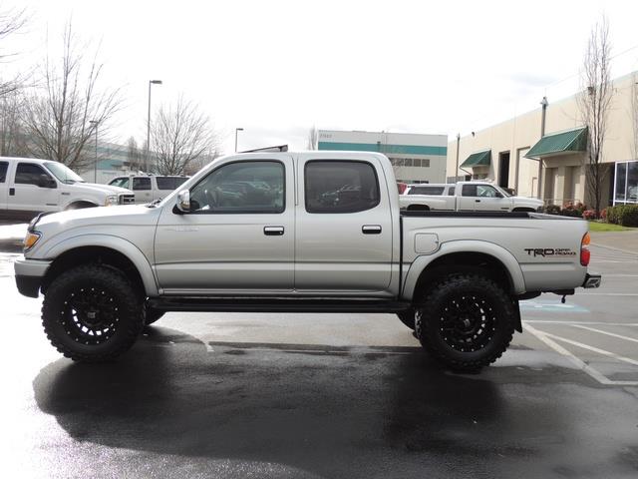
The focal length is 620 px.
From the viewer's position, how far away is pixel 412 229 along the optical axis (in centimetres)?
591

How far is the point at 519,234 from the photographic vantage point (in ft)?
19.4

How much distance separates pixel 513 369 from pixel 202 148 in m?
43.3

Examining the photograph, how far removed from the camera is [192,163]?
5559 cm

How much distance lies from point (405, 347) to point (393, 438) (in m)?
2.70

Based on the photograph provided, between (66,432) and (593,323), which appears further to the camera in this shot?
(593,323)

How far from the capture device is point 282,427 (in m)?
4.52

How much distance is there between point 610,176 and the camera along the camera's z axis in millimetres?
31203

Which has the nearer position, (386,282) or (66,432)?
(66,432)

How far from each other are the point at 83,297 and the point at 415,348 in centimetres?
356

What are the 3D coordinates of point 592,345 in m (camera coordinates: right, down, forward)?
(3.17, 1.23, 7.16)

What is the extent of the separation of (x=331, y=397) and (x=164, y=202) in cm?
247

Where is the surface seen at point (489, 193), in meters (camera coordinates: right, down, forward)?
(7.13, -1.93, 25.80)

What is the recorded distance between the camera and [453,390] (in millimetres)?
5449

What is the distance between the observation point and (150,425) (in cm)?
449

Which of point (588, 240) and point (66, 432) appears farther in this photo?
point (588, 240)

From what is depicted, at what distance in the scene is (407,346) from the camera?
23.1ft

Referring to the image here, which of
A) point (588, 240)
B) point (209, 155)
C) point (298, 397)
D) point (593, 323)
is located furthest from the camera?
point (209, 155)

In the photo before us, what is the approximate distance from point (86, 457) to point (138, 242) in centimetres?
237

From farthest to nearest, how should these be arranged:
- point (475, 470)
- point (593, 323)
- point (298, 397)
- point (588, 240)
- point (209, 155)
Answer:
1. point (209, 155)
2. point (593, 323)
3. point (588, 240)
4. point (298, 397)
5. point (475, 470)

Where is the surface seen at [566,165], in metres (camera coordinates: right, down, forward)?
(13.92, -4.17, 34.78)

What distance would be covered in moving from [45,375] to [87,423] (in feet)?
4.44

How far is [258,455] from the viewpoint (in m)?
4.01
